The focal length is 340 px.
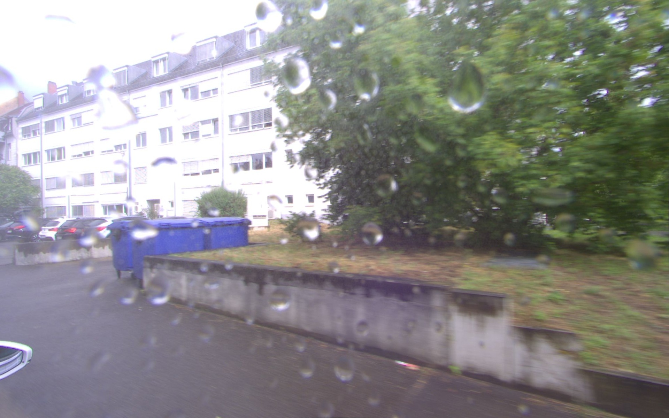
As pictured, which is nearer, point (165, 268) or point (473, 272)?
point (473, 272)

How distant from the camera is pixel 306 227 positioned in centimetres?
855

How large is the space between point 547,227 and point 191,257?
6511 mm

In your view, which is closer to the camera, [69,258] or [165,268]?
[165,268]

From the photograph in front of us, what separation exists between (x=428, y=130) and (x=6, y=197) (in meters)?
44.8

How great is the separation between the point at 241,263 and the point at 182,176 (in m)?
26.6

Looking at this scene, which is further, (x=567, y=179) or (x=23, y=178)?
(x=23, y=178)

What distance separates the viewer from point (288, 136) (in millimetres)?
6481

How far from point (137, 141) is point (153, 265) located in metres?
30.8

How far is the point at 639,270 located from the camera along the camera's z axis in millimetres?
4643

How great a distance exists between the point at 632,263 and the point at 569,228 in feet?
3.24

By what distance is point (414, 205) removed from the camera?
6.36 m

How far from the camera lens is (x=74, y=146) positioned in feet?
119

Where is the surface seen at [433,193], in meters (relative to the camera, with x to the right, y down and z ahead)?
(1.63, -0.35, 5.64)

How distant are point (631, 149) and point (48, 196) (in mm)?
49424

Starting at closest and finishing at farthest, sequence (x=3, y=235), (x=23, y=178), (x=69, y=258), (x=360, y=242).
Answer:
(x=360, y=242)
(x=69, y=258)
(x=3, y=235)
(x=23, y=178)

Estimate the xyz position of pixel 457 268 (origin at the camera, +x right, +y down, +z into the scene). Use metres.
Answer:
(1.64, 0.69, 4.59)

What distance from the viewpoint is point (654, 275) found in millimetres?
4410

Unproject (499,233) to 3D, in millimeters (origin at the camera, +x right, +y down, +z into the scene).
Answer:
(3092, 331, 6418)

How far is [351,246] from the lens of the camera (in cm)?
717

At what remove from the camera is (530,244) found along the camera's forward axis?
6.49 meters

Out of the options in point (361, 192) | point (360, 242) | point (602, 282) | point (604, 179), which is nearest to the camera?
point (602, 282)

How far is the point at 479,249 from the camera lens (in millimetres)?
6559
